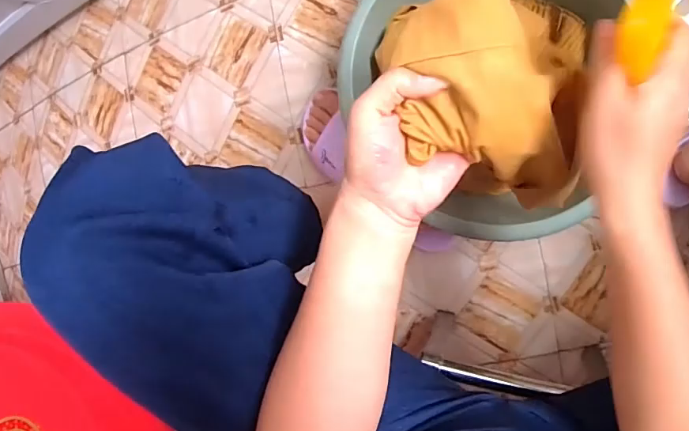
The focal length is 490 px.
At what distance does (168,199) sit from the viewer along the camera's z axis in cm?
34.0

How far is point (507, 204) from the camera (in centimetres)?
52.2

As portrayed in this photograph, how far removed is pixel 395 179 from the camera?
0.31 meters

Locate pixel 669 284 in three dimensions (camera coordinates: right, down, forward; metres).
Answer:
(0.194, 0.043, 0.244)

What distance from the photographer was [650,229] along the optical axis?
238 mm

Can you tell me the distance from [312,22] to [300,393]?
51.2cm

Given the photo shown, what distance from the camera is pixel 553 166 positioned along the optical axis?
32.8 centimetres

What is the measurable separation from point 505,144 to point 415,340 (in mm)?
449

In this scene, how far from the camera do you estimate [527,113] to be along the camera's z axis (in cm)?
27.9

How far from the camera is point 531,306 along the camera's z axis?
62.5cm

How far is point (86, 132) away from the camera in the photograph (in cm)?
82.5

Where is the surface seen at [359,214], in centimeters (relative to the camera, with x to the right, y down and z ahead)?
(1.0, 0.0, 31.6)

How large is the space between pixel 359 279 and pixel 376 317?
30 millimetres

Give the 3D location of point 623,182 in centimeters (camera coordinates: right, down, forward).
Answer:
(15.3, -1.8, 23.6)

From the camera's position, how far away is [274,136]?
2.273ft
